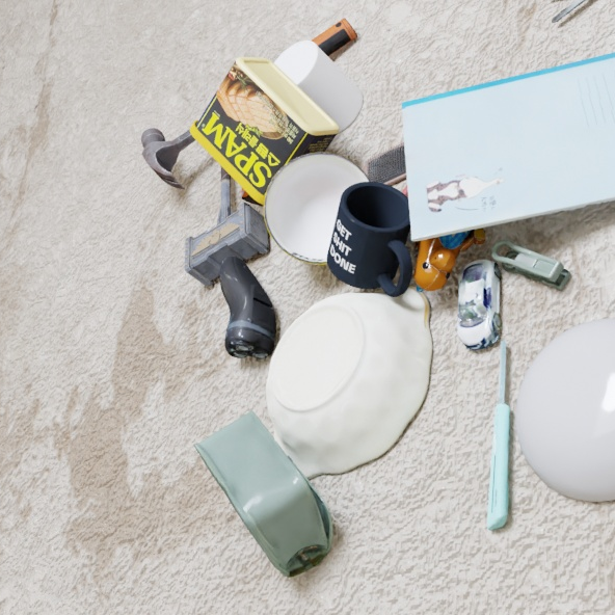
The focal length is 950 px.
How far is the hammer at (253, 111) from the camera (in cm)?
120.7
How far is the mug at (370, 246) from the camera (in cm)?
90.8
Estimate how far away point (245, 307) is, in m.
1.012
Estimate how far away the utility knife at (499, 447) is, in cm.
79.0
